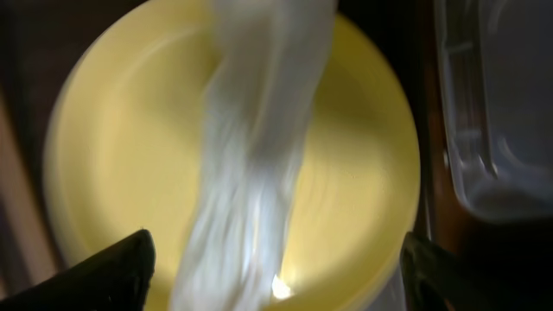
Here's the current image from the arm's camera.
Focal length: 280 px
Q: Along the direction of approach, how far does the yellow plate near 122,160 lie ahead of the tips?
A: Roughly 0.072 m ahead of the tips.
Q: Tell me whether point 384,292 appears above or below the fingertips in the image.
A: In the image, point 384,292 is below the fingertips.
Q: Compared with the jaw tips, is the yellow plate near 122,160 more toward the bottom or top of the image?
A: The yellow plate near 122,160 is nearer the top of the image than the jaw tips.
